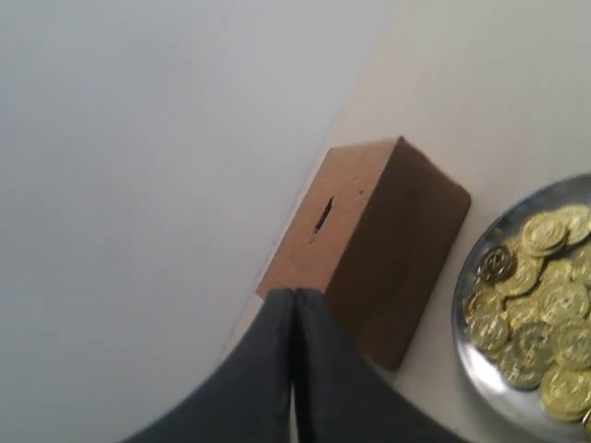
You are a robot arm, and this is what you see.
<question>depth of the box at (369, 240)
Tell me briefly.</question>
<answer>Close to 400 mm.</answer>
<question>Please give distance of the plate at (473, 361) from the spot at pixel (248, 370). Tell me briefly.</question>
<answer>Roughly 316 mm.</answer>
<question>How much distance lies between the spot at pixel (552, 391) and the box at (369, 240), point to point? Tell me briefly.</question>
<answer>Best guess: 169 mm.</answer>
<question>Need to know if the spot at pixel (248, 370) is further from the camera than the plate at (473, 361).</question>
<answer>no</answer>
<question>Okay, the spot at pixel (527, 342) versus the spot at pixel (331, 203): which one's closer to the camera? Tell me briefly.</question>
<answer>Closer: the spot at pixel (527, 342)</answer>
